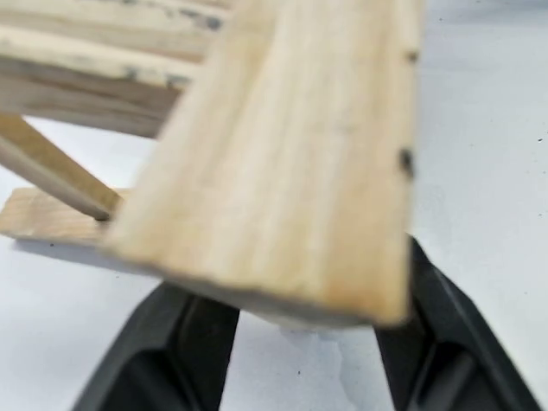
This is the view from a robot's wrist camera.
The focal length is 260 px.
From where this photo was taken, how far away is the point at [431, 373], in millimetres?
58
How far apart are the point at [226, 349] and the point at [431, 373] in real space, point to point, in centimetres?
5.4
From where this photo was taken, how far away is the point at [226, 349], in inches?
3.0
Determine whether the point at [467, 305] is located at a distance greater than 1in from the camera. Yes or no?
yes
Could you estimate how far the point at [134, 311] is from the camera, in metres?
0.063
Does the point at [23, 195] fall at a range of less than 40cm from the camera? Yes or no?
yes
